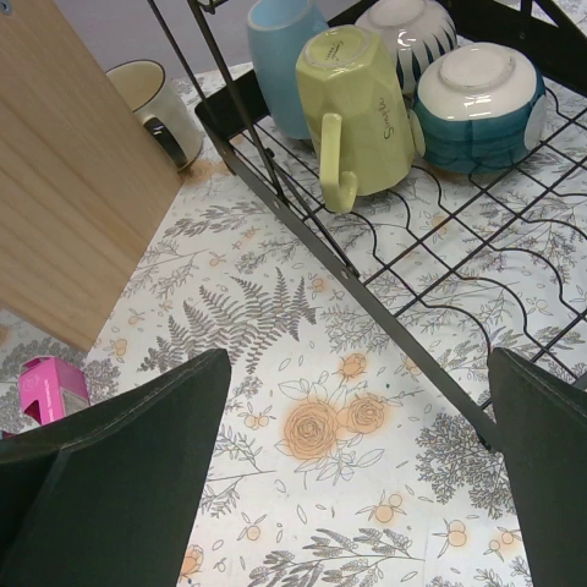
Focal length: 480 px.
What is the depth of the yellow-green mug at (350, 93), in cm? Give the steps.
Physical span ≈ 12.4 cm
Edge pixels: (335, 29), (373, 192)
Span in the image = √((373 - 335)² + (192 - 29)²) = 167 px
Distance = focal length · physical span / span in the image = 480 · 12.4 / 167 = 35.6 cm
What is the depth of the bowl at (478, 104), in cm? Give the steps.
Physical span ≈ 10.3 cm
Edge pixels: (413, 108), (546, 108)
Span in the image = 546 - 413 = 133 px
Distance = focal length · physical span / span in the image = 480 · 10.3 / 133 = 37.2 cm
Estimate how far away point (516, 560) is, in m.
0.28
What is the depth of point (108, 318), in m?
0.44
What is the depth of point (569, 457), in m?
0.09
